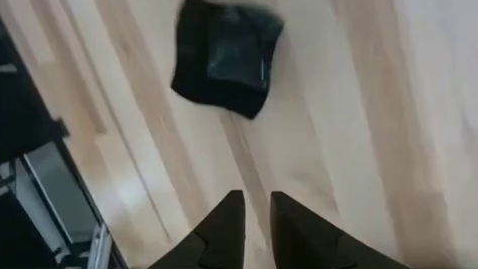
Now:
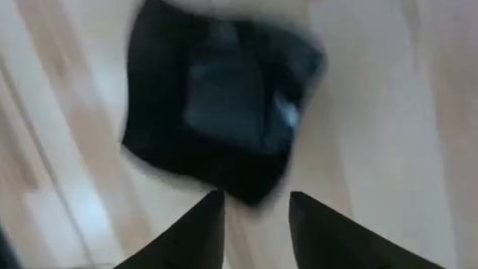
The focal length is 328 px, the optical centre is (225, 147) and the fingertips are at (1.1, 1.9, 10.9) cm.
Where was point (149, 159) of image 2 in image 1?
[186, 96]
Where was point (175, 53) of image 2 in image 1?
[205, 29]
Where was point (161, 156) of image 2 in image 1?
[194, 94]
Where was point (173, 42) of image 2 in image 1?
[201, 24]
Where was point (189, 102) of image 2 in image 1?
[212, 57]
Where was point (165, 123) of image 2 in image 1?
[198, 71]
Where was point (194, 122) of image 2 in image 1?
[214, 73]
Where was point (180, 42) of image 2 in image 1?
[208, 22]
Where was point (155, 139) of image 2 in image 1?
[190, 84]
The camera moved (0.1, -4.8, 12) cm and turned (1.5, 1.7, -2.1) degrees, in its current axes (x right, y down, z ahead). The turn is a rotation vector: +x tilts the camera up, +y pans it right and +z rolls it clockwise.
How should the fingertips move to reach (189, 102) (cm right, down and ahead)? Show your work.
In image 1: (212, 57)
Lens distortion: small
With the camera's turn undone = (212, 57) rotated by (-1.5, -1.7, 2.1) degrees = (205, 65)
Parallax in y = 65 - 102 = -37 px
Pixels from centre = 65 - 147 = -82 px
Depth = (focal length × move down - pixels from centre × move ahead) / parallax = (328 × (-4.8) - (-82) × 12) / (-37) = (-1574.4 - (-984)) / (-37) = -590.4 / (-37) = 16.0 cm
Right of the camera = (x - centre x) × depth / focal length = (189 - 225) × 16.0 / 328 = -1.8 cm
Down from the camera = (y - centre y) × depth / focal length = (102 - 147) × 16.0 / 328 = -2.2 cm
Offset = (right, down, depth) - fingertips = (-1.8, -2.2, 16.0) - (1.1, 1.9, 10.9) = (-2.9, -4.1, 5.1) cm
Would closing now pinch that exact spot? no
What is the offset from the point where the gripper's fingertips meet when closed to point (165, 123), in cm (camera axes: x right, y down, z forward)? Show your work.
In image 1: (198, 71)
Lens distortion: small
With the camera's turn undone = (198, 71) rotated by (-1.5, -1.7, 2.1) degrees = (191, 79)
Parallax in y = 79 - 123 = -44 px
Pixels from centre = 79 - 147 = -68 px
Depth = (focal length × move down - pixels from centre × move ahead) / parallax = (328 × (-4.8) - (-68) × 12) / (-44) = (-1574.4 - (-816)) / (-44) = -758.4 / (-44) = 17.2 cm
Right of the camera = (x - centre x) × depth / focal length = (165 - 225) × 17.2 / 328 = -3.1 cm
Down from the camera = (y - centre y) × depth / focal length = (123 - 147) × 17.2 / 328 = -1.3 cm
Offset = (right, down, depth) - fingertips = (-3.1, -1.3, 17.2) - (1.1, 1.9, 10.9) = (-4.2, -3.2, 6.3) cm
Would closing now pinch that exact spot? no
